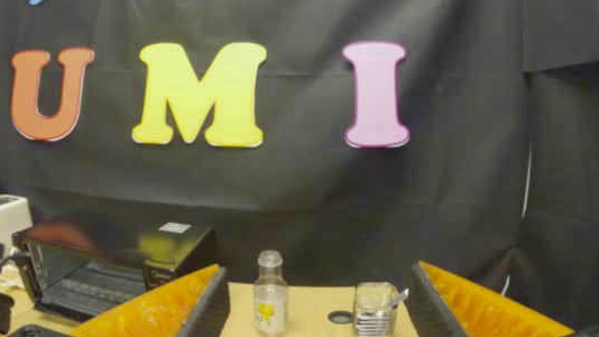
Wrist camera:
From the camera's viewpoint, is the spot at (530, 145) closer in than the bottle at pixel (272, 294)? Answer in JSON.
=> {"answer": false}
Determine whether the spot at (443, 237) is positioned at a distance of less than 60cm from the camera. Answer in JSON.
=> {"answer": false}
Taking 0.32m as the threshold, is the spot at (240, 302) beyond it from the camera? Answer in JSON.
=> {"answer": true}
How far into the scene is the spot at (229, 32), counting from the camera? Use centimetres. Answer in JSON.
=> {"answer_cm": 85.1}
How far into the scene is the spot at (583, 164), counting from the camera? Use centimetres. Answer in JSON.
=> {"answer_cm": 62.3}
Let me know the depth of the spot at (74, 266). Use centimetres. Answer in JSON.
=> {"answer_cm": 59.0}
